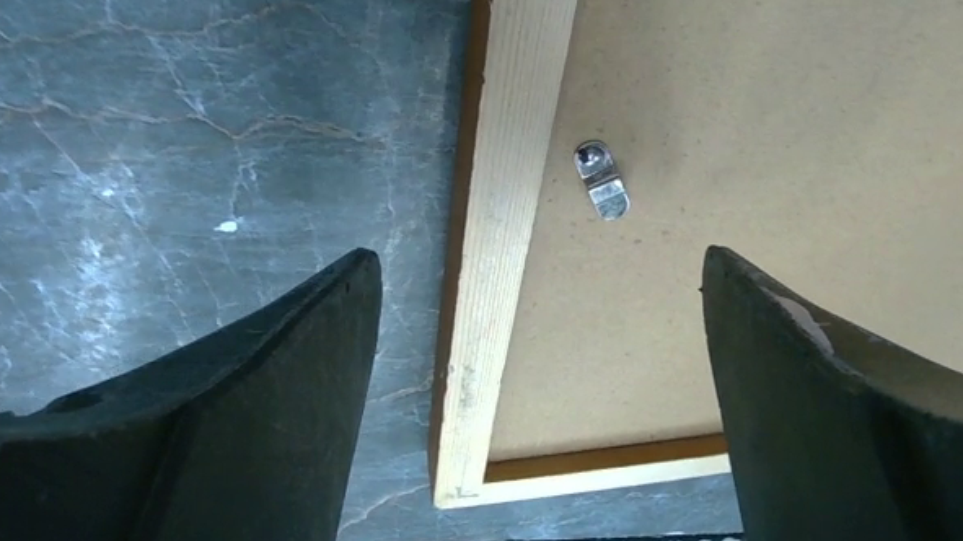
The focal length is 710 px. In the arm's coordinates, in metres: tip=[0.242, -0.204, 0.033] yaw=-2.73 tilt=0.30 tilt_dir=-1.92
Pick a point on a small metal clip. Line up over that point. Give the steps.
Small metal clip: pixel (595, 167)
Going straight down, the gripper lands at: (532, 246)
Offset right in the picture ≈ 0.017 m
Offset up in the picture ≈ 0.011 m
Picture right, in the arm's axes = (cos(yaw), sin(yaw)) = (cos(-2.73), sin(-2.73)) = (-0.916, -0.400)
Picture up, in the arm's axes = (-sin(yaw), cos(yaw)) = (0.400, -0.916)
Move = offset right × picture right + offset up × picture up = 0.017 × (-0.916, -0.400) + 0.011 × (0.400, -0.916) = (-0.011, -0.017) m
Goal = tip + move = (0.242, -0.204) + (-0.011, -0.017) = (0.231, -0.221) m
Length of the move = √((-0.011)² + (-0.017)²) = 0.02025 m
Lined up before moving (within 0.02 m)? 0.02025 ≥ 0.02, so no
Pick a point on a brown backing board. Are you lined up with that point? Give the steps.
Brown backing board: pixel (898, 62)
Going straight down, the gripper lands at: (532, 246)
Offset right in the picture ≈ 0.087 m
Offset up in the picture ≈ 0.029 m
Picture right, in the arm's axes = (cos(yaw), sin(yaw)) = (cos(-2.73), sin(-2.73)) = (-0.916, -0.400)
Picture up, in the arm's axes = (-sin(yaw), cos(yaw)) = (0.400, -0.916)
Move = offset right × picture right + offset up × picture up = 0.087 × (-0.916, -0.400) + 0.029 × (0.400, -0.916) = (-0.068, -0.061) m
Goal = tip + move = (0.242, -0.204) + (-0.068, -0.061) = (0.174, -0.265) m
Length of the move = √((-0.068)² + (-0.061)²) = 0.091 m
Lined up (within 0.02 m)? 0.091 ≥ 0.02, so no
